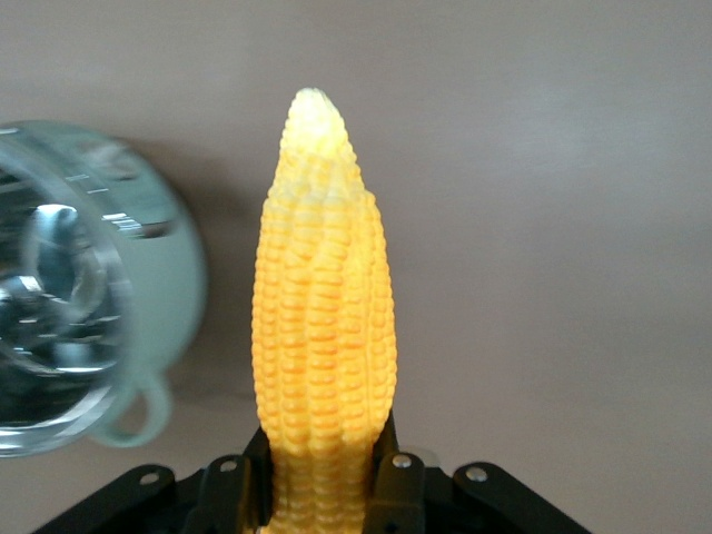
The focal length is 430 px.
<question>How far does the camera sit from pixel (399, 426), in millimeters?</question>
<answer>430mm</answer>
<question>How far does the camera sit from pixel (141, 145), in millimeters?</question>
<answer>386mm</answer>
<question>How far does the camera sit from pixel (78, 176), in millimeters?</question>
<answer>282mm</answer>
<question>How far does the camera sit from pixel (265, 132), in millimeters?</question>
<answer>374mm</answer>
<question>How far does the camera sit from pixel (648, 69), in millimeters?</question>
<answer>335mm</answer>
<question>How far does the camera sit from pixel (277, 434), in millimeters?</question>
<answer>126mm</answer>
